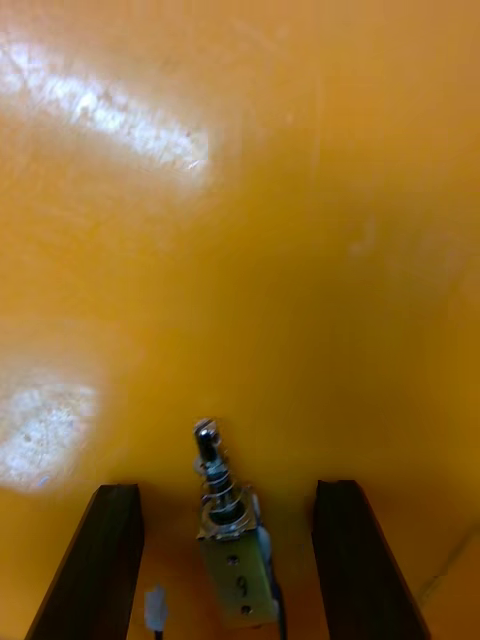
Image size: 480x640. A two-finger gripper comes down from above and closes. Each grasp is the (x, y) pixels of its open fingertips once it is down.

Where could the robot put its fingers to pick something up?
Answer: [[161, 538], [308, 511]]

